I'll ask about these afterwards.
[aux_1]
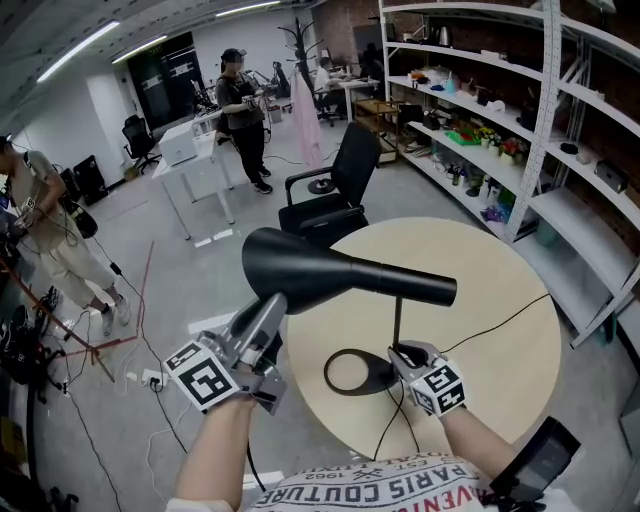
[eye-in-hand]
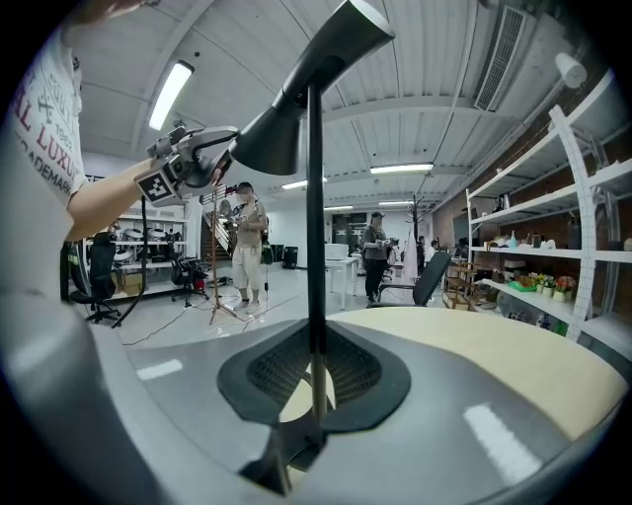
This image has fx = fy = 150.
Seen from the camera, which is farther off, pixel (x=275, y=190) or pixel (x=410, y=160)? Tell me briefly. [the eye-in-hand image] Pixel (x=275, y=190), it's more distant.
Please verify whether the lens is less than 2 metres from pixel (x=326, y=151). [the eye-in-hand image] No.
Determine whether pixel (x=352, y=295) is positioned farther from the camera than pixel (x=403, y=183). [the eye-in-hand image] No.
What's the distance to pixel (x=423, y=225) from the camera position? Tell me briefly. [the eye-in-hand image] Its depth is about 4.76 metres.
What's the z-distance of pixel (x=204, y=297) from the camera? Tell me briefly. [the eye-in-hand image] 2.21 metres, roughly.
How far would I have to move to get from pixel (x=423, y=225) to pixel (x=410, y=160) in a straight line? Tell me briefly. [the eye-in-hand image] 3.02 metres
